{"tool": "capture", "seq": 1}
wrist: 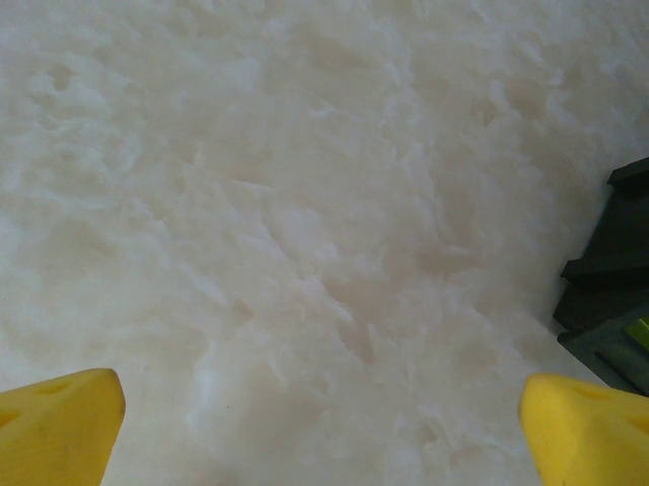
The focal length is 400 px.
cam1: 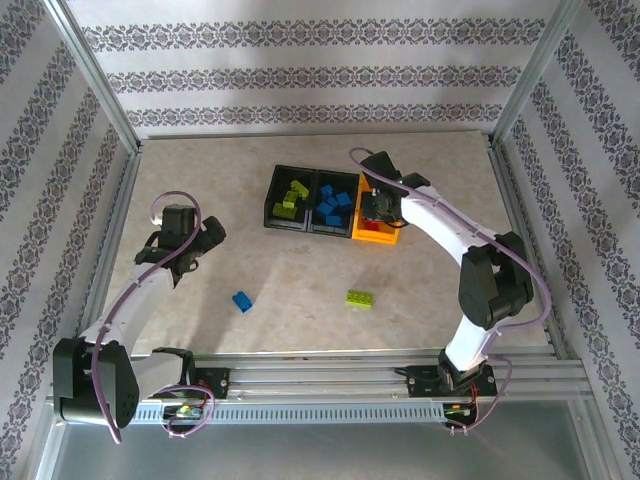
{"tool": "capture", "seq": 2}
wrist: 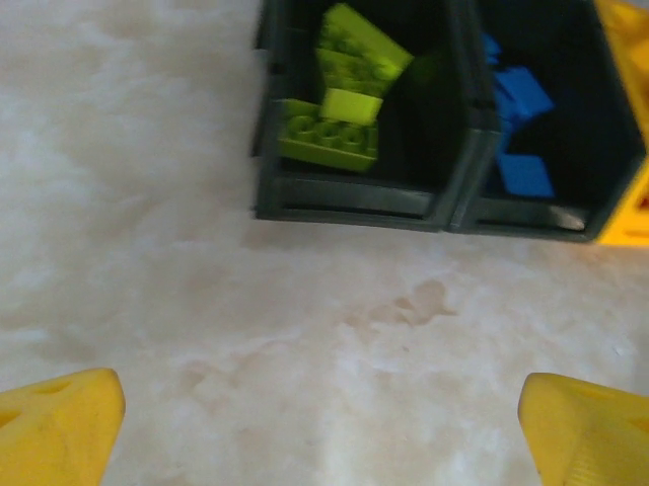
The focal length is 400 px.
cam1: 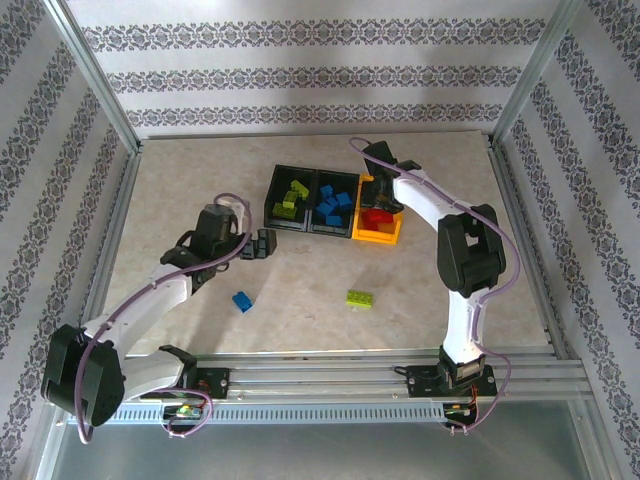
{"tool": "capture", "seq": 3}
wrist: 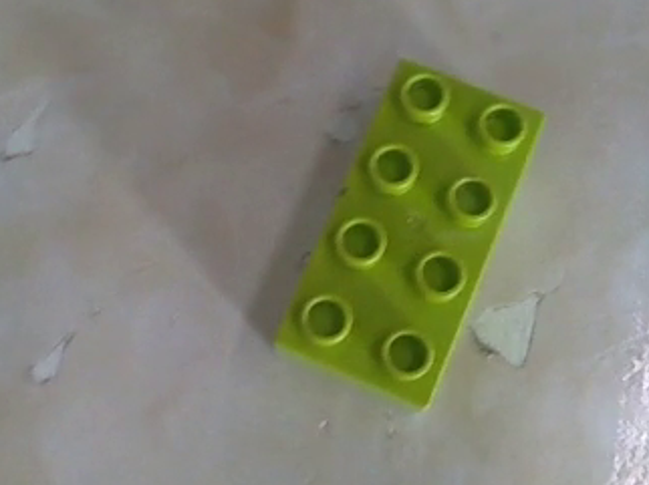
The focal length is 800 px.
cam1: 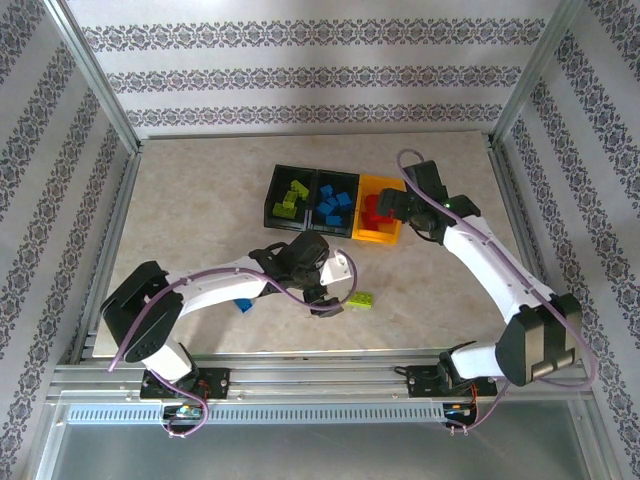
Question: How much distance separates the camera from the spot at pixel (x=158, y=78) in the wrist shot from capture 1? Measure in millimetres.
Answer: 211 millimeters

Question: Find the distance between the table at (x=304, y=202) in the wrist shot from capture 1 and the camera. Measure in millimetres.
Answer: 222 millimeters

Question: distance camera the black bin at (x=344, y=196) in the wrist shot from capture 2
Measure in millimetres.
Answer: 226 millimeters

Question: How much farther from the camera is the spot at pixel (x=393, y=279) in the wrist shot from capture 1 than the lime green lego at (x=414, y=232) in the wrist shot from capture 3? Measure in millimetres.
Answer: 78 millimeters

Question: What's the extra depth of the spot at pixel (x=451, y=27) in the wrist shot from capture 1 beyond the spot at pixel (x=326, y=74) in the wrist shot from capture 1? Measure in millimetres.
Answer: 38 millimeters

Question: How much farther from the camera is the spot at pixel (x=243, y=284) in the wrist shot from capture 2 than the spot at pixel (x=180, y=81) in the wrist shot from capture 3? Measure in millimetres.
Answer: 51 millimeters

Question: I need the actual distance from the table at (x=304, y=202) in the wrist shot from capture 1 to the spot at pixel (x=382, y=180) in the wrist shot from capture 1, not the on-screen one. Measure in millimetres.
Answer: 52 millimeters

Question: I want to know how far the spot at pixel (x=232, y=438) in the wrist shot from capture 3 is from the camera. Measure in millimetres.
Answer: 161 millimeters

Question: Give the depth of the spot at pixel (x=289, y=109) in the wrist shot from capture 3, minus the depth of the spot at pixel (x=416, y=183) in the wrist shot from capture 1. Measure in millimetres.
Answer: -66 millimeters

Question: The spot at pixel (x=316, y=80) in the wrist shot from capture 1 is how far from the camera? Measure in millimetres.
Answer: 239 millimeters

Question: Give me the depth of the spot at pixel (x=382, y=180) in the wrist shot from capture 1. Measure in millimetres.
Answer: 240 millimeters

